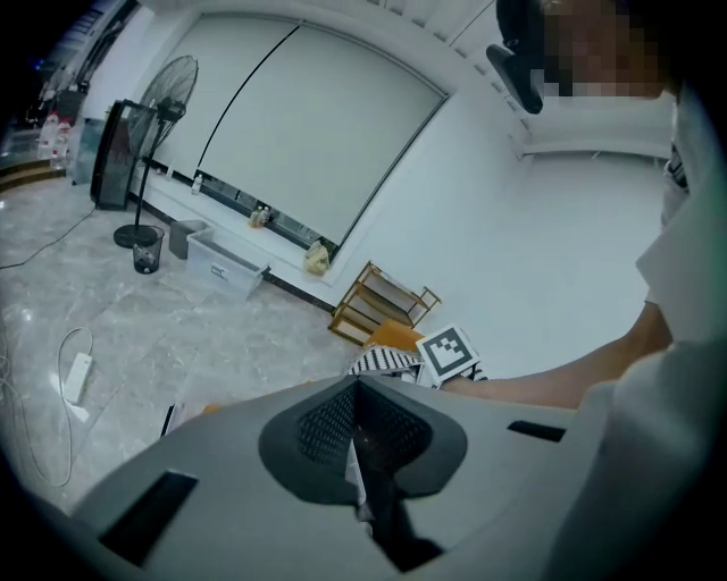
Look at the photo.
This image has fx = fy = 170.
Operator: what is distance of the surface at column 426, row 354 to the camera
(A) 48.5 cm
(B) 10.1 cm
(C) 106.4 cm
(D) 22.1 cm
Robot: (D) 22.1 cm
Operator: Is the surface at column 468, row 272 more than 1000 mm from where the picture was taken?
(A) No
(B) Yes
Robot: (B) Yes
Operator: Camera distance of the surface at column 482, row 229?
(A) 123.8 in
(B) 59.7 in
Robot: (B) 59.7 in
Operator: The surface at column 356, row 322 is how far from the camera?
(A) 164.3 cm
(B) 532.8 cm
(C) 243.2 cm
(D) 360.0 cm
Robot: (A) 164.3 cm
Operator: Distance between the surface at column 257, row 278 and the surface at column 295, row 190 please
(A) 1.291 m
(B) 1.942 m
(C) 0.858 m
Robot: (C) 0.858 m
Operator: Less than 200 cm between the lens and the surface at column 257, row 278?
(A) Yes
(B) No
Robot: (A) Yes
